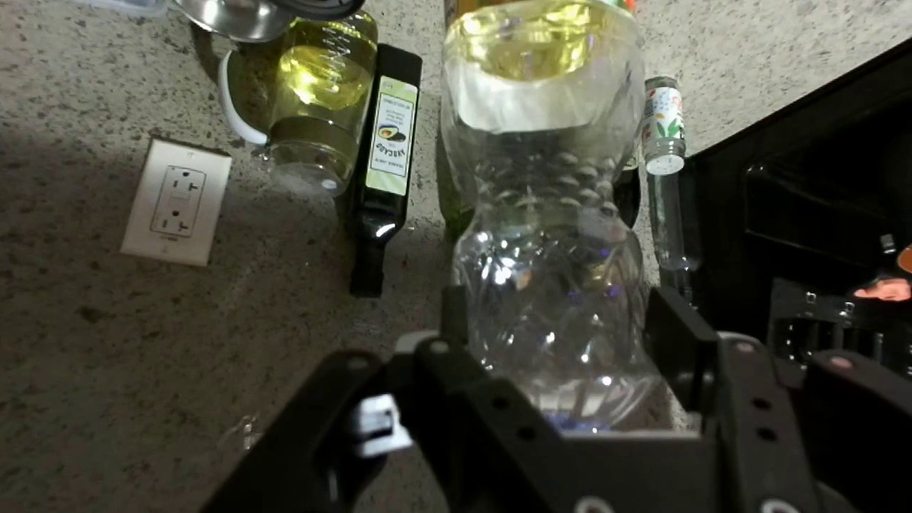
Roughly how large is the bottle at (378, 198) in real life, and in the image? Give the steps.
True size ≈ 26.8 cm
Edges: (368, 297), (394, 48)
Apparent size = √((394 − 368)² + (297 − 48)²) = 250 px
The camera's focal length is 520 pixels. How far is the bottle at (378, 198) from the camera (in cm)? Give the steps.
Depth = focal length × true size ÷ apparent size = 520 × 26.8 ÷ 250 = 55.7 cm
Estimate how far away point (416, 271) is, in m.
0.569
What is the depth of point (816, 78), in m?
0.586
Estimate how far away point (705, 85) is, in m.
0.611
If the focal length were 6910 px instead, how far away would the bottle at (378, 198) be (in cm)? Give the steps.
Depth = focal length × true size ÷ apparent size = 6910 × 26.8 ÷ 250 = 740.8 cm
